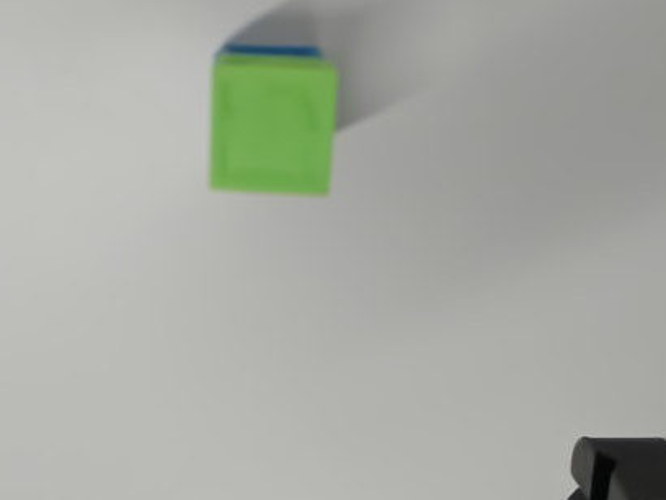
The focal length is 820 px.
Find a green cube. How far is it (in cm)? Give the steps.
Pixel: (273, 111)
Edges: (213, 120), (333, 126)
Apparent size = √((333 − 213)² + (126 − 120)²) = 120 px
Physical size ≈ 5.2 cm
Distance from the camera = focal length × physical size / apparent size = 820 × 5.2 / 120 = 35.5 cm
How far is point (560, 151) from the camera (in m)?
0.467
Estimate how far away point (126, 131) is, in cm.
46.8
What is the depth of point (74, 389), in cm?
51.9
